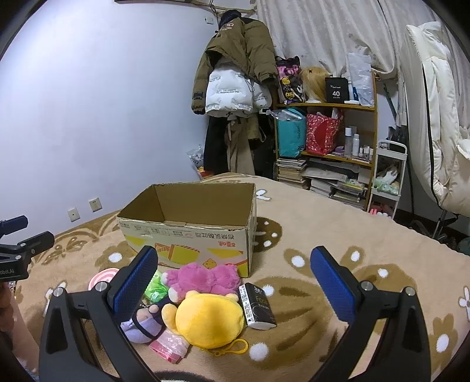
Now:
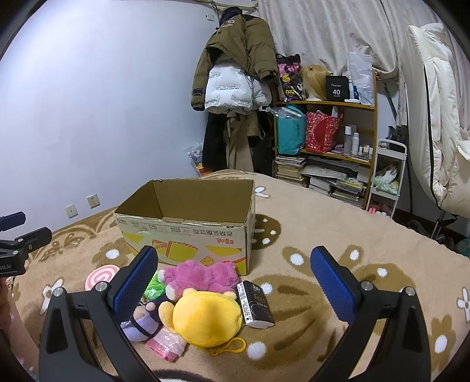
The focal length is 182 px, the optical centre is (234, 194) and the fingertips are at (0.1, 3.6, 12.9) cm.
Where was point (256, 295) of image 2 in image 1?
[258, 296]
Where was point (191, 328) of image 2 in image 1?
[194, 330]
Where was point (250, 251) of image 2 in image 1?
[252, 254]
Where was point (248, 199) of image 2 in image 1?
[249, 202]
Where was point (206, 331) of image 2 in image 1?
[209, 332]
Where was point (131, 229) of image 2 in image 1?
[134, 233]
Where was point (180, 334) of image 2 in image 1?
[183, 336]
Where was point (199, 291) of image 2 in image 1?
[201, 293]
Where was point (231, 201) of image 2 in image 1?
[232, 204]
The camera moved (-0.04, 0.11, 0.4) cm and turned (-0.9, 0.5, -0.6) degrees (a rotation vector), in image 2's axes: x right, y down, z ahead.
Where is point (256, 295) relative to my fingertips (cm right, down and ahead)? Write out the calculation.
Same point in image 1: (258, 296)
Lens distortion: too large to triangulate
Depth ≈ 21.4 cm
Right of the camera ≈ 3.0 cm
Down from the camera ≈ 13.4 cm
From the fingertips = (right, down, depth) − fingertips = (3.0, 13.4, 21.4) − (0.1, 3.6, 12.9) = (2.9, 9.8, 8.5) cm
Between the fingers? no
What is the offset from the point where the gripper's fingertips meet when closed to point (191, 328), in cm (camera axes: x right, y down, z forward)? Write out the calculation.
Same point in image 1: (194, 330)
Lens distortion: too large to triangulate
Depth ≈ 16.0 cm
Right of the camera ≈ -4.9 cm
Down from the camera ≈ 15.2 cm
From the fingertips = (right, down, depth) − fingertips = (-4.9, 15.2, 16.0) − (0.1, 3.6, 12.9) = (-5.0, 11.6, 3.1) cm
Between the fingers? no
